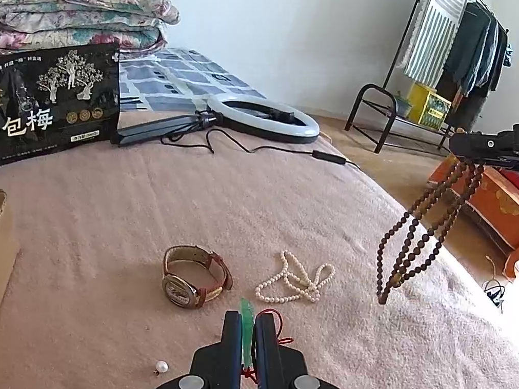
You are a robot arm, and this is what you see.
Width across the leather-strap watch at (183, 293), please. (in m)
0.058
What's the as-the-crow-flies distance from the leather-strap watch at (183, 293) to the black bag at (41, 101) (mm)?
333
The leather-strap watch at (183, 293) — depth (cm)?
25.0
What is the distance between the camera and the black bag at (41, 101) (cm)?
33.1
